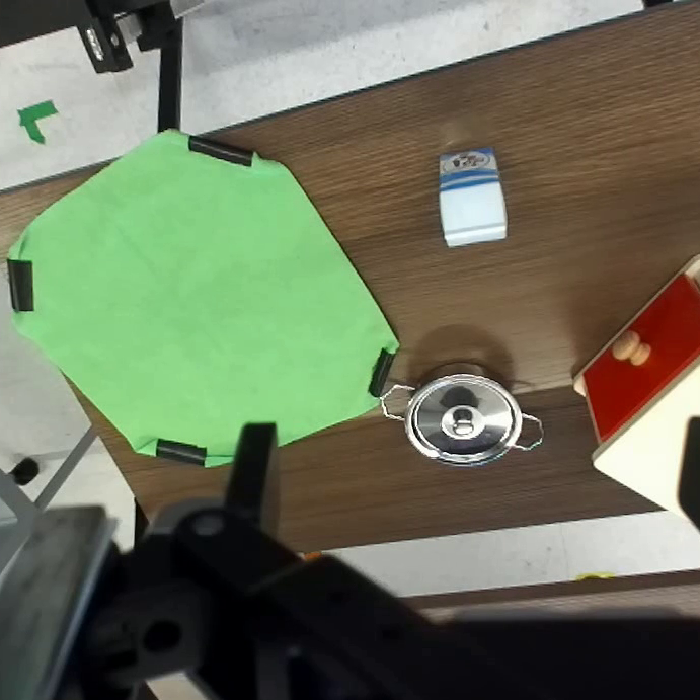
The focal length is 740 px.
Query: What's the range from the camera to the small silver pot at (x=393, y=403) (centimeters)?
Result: 68.5 cm.
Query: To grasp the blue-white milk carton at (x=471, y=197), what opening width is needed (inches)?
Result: 1.7 in.
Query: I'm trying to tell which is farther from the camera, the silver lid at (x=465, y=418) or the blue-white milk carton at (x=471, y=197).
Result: The silver lid.
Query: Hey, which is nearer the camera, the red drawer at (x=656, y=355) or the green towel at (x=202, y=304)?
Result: The red drawer.
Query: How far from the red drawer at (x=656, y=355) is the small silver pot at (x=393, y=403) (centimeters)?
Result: 23.7 cm.
